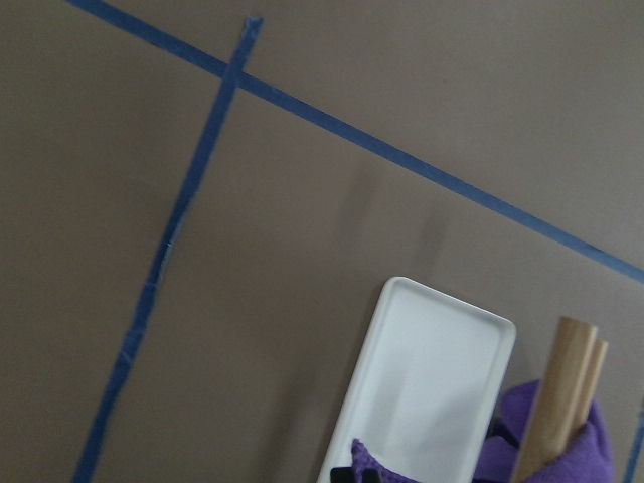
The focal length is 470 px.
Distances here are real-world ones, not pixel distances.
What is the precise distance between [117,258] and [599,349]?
272 millimetres

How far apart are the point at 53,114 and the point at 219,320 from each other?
0.15m

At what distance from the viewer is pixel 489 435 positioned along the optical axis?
350 millimetres

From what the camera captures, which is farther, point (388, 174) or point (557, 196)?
point (557, 196)

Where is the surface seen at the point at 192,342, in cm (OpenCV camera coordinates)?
(-8.0, 6.1, 28.9)

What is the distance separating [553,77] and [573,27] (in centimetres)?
4.6

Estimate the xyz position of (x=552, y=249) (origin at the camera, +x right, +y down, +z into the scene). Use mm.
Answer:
(179, 4, 364)

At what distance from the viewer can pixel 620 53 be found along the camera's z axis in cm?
38.1

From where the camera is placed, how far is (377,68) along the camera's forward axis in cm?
32.0

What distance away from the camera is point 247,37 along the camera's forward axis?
11.62 inches

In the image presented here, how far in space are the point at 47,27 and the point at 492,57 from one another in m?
0.29

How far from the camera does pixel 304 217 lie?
30.8 cm

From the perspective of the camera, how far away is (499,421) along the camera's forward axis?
353mm

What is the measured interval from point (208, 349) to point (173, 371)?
0.080 feet

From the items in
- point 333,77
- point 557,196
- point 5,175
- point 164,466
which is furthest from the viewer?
point 557,196

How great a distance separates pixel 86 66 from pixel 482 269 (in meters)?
0.29

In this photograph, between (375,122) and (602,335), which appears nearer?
(375,122)

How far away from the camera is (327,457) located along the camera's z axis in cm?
31.2

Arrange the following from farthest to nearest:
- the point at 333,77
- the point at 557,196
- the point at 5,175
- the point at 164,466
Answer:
the point at 557,196 > the point at 333,77 > the point at 164,466 > the point at 5,175

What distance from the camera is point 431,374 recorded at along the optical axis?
0.34m

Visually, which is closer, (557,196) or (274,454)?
(274,454)

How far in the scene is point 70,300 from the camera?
0.27 metres

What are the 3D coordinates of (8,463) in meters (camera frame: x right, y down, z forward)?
(-0.177, 0.123, 0.261)
